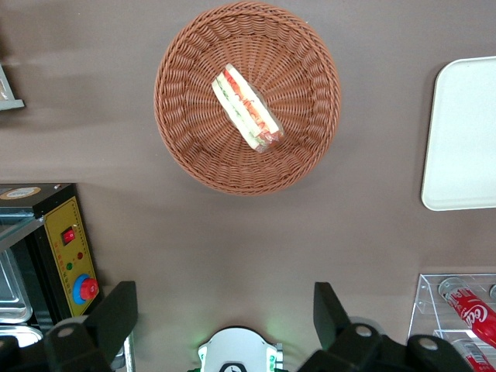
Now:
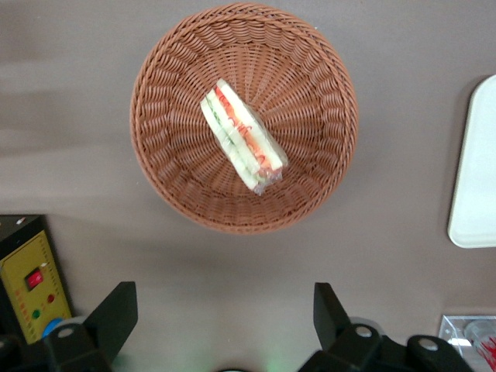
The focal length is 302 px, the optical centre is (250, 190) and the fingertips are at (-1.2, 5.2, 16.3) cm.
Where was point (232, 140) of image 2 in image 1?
[238, 112]
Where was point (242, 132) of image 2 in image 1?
[246, 105]
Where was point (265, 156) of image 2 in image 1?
[265, 122]
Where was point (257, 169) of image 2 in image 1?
[258, 133]
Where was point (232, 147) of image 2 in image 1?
[238, 117]
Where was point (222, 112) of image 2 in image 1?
[229, 90]
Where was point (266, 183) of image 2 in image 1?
[266, 145]
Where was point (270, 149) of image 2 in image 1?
[268, 117]
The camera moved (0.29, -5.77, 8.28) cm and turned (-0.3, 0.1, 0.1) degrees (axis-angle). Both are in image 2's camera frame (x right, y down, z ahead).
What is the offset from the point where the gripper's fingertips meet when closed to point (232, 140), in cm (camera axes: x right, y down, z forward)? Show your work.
In image 1: (238, 112)
Lens distortion: small
Without the rotation = (238, 112) rotated by (0.3, -0.1, -0.1) degrees = (237, 110)
Disparity in y = 110 - 140 = -30 px
Pixels from centre = 110 - 190 = -80 px
Depth = (focal length · move down - pixels from centre · move ahead) / disparity = (302 · (-5.77) - (-80) · 8.28) / (-30) = (-1742.54 - (-662.4)) / (-30) = -1080.14 / (-30) = 36.0 cm
Right of the camera = (x - centre x) · depth / focal length = (232 - 250) · 36.0 / 302 = -2.1 cm
Down from the camera = (y - centre y) · depth / focal length = (140 - 190) · 36.0 / 302 = -6.0 cm
Offset = (right, down, depth) - fingertips = (-2.1, -6.0, 36.0) - (-1.2, 5.2, 16.3) = (-0.9, -11.2, 19.7) cm
Between the fingers? no
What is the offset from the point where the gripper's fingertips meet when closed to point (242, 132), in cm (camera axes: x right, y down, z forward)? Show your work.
In image 1: (246, 105)
Lens distortion: small
Without the rotation = (246, 105) rotated by (0.3, -0.1, -0.1) degrees = (245, 103)
Disparity in y = 103 - 132 = -29 px
Pixels from centre = 103 - 190 = -87 px
Depth = (focal length · move down - pixels from centre · move ahead) / disparity = (302 · (-5.77) - (-87) · 8.28) / (-29) = (-1742.54 - (-720.36)) / (-29) = -1022.18 / (-29) = 35.2 cm
Right of the camera = (x - centre x) · depth / focal length = (242 - 250) · 35.2 / 302 = -0.9 cm
Down from the camera = (y - centre y) · depth / focal length = (132 - 190) · 35.2 / 302 = -6.8 cm
Offset = (right, down, depth) - fingertips = (-0.9, -6.8, 35.2) - (-1.2, 5.2, 16.3) = (0.3, -12.0, 18.9) cm
Between the fingers? no
